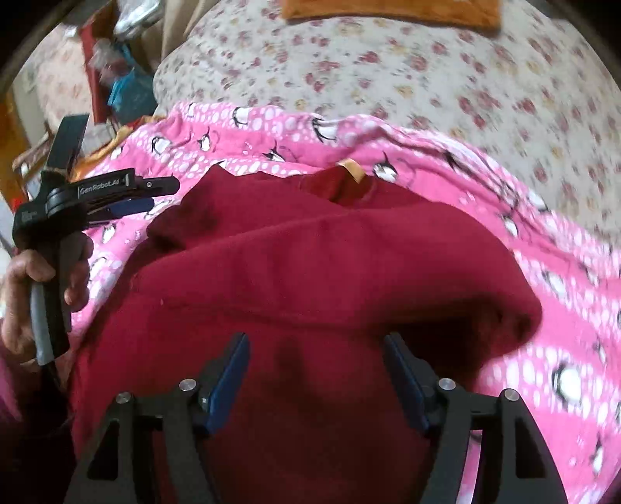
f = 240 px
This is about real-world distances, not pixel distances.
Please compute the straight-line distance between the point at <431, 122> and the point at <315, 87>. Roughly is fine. approximately 0.20 m
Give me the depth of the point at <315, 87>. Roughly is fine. approximately 0.31 m
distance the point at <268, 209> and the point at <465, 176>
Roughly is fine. approximately 0.25 m
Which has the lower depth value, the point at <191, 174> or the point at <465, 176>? the point at <465, 176>
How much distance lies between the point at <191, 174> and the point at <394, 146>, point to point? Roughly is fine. approximately 0.36 m
